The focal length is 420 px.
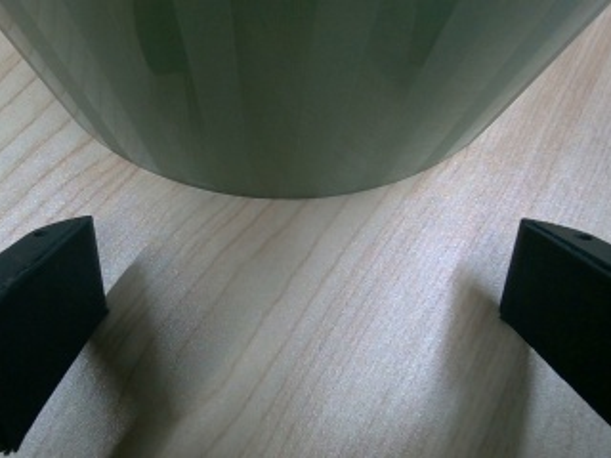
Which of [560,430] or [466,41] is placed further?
[560,430]

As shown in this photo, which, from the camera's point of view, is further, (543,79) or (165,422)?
(543,79)

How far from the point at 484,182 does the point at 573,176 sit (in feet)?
0.083

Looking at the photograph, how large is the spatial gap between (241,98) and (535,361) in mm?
86

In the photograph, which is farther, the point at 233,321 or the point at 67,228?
the point at 233,321

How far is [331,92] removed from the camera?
0.071 meters

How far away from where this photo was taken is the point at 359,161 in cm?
9.6

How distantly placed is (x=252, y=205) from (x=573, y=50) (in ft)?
0.381

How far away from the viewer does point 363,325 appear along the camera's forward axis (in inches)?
3.83

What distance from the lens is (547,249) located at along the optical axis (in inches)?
3.10

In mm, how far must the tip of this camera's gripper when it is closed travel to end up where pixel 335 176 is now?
26

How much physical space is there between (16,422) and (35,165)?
0.075 metres

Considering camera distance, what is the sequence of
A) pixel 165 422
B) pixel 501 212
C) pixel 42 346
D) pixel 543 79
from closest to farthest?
pixel 42 346
pixel 165 422
pixel 501 212
pixel 543 79

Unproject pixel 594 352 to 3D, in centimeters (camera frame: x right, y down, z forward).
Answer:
(4.6, 2.0, 7.1)

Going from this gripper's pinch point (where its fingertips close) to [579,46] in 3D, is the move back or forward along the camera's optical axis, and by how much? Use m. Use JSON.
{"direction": "forward", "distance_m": 0.027}

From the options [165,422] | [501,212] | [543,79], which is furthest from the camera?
[543,79]

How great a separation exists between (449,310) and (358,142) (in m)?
0.046

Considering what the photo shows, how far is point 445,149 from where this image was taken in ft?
0.357

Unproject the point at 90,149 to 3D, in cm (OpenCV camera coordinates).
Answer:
(-6.0, -2.2, 11.0)

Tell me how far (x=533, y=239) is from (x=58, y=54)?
95 mm

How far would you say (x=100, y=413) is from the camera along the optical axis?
3.30 inches

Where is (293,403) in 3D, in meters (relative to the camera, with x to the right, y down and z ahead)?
(-0.003, 0.037, 0.089)

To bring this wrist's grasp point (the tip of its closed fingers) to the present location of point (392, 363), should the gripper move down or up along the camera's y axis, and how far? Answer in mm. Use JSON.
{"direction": "down", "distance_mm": 22}

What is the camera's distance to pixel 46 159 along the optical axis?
0.353 ft

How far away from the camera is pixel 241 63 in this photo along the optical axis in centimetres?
6.4

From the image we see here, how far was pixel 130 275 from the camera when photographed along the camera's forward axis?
3.81 inches

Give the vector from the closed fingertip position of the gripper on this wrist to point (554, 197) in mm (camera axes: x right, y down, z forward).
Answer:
(67, -16, 2)
